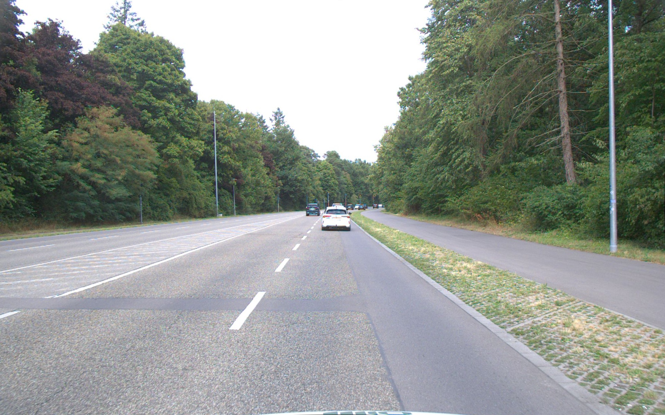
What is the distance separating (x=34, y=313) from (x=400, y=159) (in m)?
73.5

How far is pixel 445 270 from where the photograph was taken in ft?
43.0

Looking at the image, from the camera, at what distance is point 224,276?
1195 cm

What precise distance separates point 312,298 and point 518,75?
68.5 feet

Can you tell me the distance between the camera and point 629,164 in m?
19.4

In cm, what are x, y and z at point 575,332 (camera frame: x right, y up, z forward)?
(287, -149, 678)

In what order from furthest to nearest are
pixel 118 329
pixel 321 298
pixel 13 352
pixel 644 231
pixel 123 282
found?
1. pixel 644 231
2. pixel 123 282
3. pixel 321 298
4. pixel 118 329
5. pixel 13 352

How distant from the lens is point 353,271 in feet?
43.0

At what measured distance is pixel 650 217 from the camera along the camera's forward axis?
16.2m

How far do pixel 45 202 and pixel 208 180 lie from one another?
1660 inches

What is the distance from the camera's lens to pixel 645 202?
53.2 feet

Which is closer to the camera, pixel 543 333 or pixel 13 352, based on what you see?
pixel 13 352

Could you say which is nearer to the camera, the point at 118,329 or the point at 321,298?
the point at 118,329

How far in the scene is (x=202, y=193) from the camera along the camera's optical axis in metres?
70.1

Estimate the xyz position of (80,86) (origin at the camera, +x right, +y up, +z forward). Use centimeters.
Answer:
(-1869, 816, 4057)

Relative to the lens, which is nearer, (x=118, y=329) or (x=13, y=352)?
(x=13, y=352)

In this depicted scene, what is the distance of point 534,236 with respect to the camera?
23.0m

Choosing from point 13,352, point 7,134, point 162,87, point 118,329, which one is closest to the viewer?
point 13,352

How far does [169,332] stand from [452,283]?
6.17 metres

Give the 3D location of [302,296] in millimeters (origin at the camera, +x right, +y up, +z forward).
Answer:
(-597, -1505, 9550)

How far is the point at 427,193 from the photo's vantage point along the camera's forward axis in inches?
1992

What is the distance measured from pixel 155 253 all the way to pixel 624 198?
14.7m

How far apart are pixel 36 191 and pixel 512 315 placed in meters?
34.1
